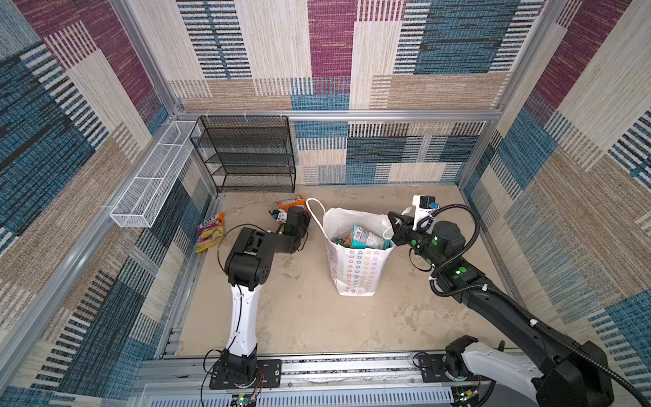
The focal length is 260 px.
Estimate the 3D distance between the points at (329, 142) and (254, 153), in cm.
33.6
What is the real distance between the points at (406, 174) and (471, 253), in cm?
46.0
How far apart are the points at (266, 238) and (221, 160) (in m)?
0.645
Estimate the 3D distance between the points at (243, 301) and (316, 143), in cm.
72.5
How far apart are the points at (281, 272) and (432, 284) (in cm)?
55.9
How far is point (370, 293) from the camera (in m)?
0.898
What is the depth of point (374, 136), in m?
1.088
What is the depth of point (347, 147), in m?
1.128
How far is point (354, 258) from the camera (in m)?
0.743
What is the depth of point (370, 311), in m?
0.864
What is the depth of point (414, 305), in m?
0.879
